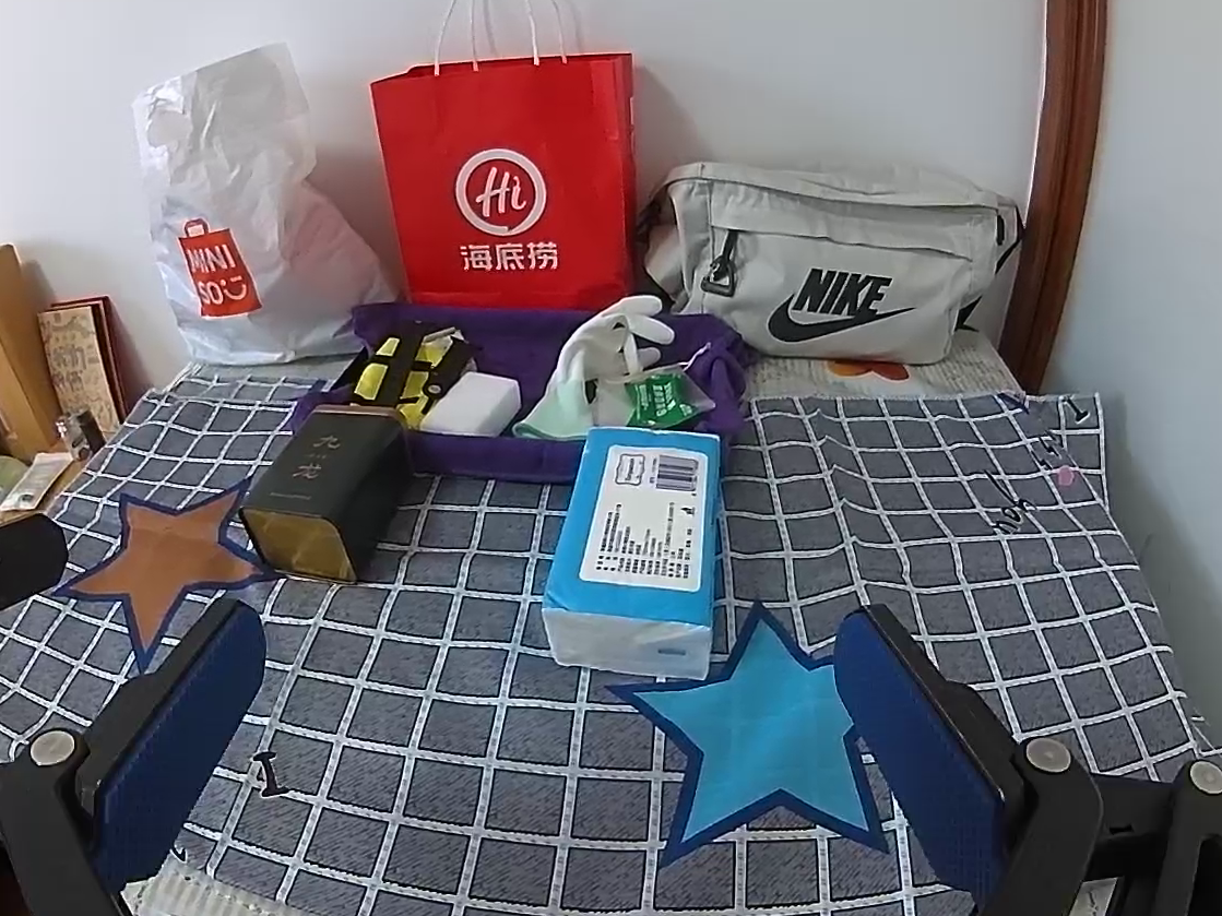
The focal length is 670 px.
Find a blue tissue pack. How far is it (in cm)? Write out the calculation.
Location: (637, 555)
Edges: (558, 545), (716, 557)
Size in pixels = sqrt((716 - 558)^2 + (557 - 545)^2) = 158 px
True size ≈ 8.8 cm
Depth = focal length * true size / size in pixels = 670 * 8.8 / 158 = 37.3 cm
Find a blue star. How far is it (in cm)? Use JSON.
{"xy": [764, 732], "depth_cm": 31.4}
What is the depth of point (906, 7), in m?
0.54
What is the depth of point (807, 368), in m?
0.61
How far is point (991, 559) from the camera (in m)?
0.39
